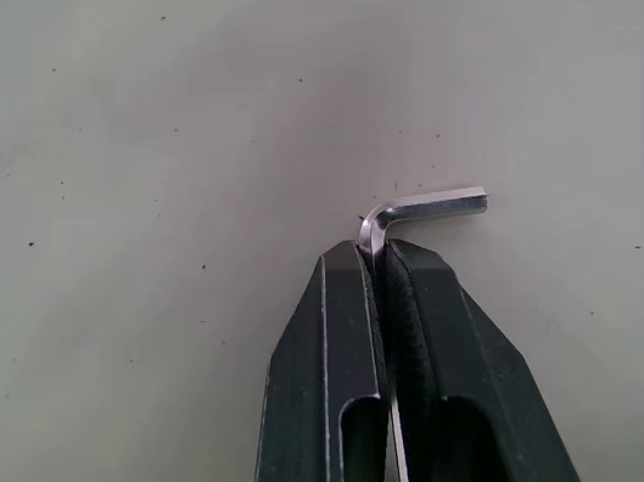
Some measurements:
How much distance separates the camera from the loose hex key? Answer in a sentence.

In this image, the depth of the loose hex key is roughly 10.5 centimetres.

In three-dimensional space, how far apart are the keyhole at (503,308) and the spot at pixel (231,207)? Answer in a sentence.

I can't find the keyhole in this picture.

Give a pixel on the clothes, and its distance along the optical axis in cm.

I can't spot any clothes.

